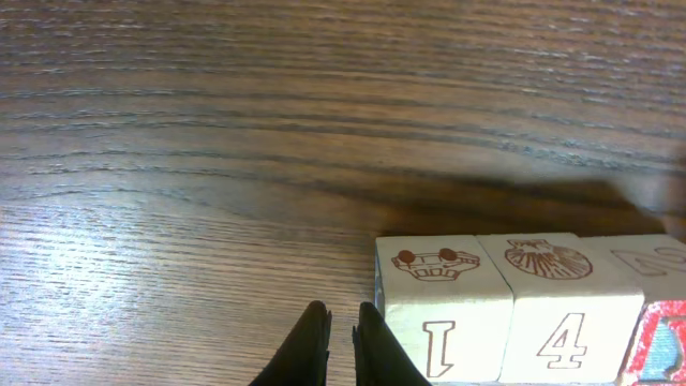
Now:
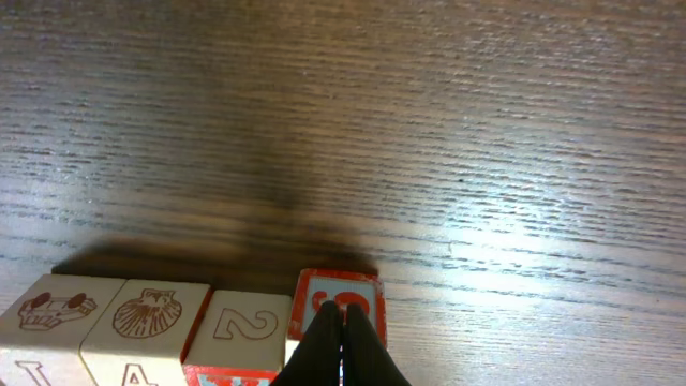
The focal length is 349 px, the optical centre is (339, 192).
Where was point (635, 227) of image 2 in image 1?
out of view
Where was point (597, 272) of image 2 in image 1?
out of view
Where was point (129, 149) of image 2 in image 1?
[657, 54]
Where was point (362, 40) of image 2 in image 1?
out of view
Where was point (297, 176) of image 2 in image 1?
out of view
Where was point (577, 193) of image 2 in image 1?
out of view
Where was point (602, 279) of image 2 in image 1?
out of view
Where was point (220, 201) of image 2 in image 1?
out of view
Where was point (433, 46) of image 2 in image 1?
out of view
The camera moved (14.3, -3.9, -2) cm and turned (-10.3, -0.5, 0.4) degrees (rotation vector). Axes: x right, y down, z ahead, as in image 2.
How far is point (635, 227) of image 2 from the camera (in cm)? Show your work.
In image 1: out of view, so can't triangulate
Depth ≈ 11.0 cm
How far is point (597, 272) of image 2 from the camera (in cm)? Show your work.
In image 1: out of view, so can't triangulate
Depth ≈ 12.1 cm
